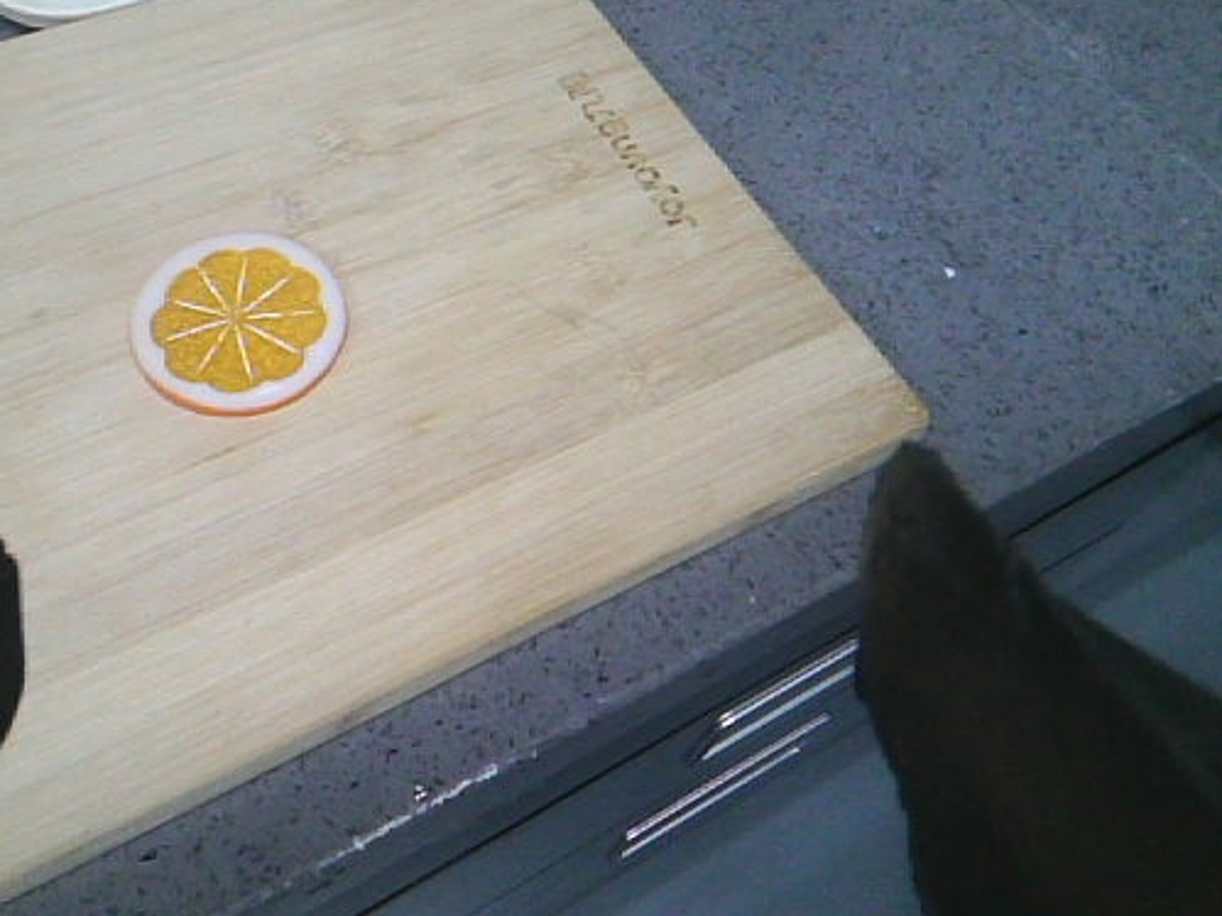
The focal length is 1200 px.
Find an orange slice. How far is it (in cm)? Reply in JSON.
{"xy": [238, 317], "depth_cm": 32.4}
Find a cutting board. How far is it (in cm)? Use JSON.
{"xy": [598, 371], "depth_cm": 32.7}
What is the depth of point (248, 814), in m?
0.27
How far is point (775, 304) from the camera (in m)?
0.34
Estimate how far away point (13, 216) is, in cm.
34.2
